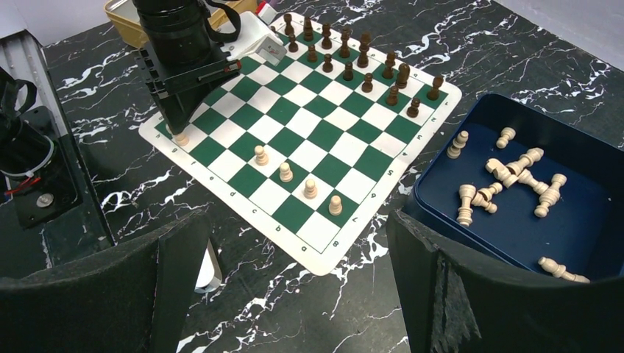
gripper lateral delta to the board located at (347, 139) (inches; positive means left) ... -2.2
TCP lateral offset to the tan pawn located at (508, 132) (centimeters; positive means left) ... -25.6
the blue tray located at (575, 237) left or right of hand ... right
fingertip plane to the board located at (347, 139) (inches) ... 8.9
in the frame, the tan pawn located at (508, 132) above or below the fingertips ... above
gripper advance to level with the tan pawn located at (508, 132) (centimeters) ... 21.4
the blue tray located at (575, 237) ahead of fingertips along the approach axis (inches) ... 3.4
